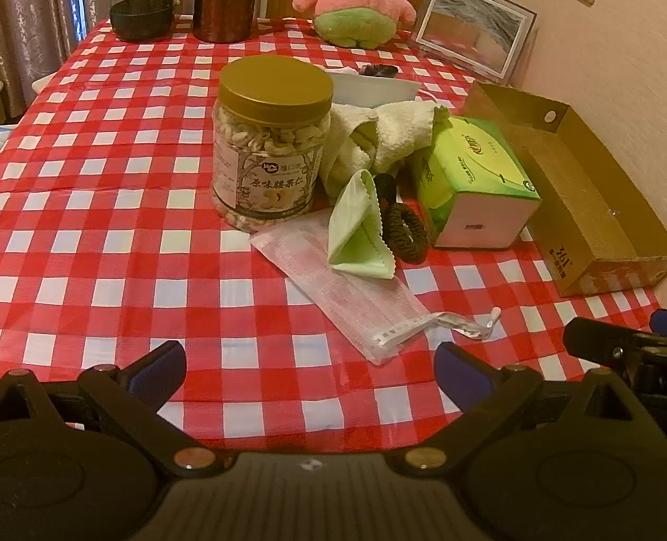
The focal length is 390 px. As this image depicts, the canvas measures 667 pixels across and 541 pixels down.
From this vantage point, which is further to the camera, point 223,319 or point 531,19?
point 531,19

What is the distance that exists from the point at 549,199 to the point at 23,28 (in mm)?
2071

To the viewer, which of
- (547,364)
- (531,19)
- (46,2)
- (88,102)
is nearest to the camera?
(547,364)

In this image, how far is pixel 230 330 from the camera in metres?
0.298

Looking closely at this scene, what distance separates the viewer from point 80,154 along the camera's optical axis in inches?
14.80

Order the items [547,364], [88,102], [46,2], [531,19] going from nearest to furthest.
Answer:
[547,364] < [88,102] < [531,19] < [46,2]

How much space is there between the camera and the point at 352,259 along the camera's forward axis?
319 mm

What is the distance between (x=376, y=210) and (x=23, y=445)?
0.269 metres

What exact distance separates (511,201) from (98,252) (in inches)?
14.96

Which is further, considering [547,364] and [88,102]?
[88,102]

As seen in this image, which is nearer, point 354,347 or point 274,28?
point 354,347

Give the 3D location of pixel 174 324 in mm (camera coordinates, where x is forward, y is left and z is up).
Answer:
(289, 123, -44)

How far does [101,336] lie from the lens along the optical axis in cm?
26.7

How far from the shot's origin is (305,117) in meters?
0.277

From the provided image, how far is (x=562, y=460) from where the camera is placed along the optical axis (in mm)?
56

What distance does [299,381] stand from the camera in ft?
0.924

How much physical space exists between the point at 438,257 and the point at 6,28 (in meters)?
2.063

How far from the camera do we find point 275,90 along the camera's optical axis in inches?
10.76

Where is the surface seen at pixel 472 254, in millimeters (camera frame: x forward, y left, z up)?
(389, -143, 15)

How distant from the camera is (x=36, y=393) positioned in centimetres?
6.9

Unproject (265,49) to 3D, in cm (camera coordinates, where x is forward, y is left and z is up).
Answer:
(59.4, 11.4, 37.9)

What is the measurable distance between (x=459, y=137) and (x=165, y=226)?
11.84 inches

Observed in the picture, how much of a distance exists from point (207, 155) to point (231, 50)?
0.299m
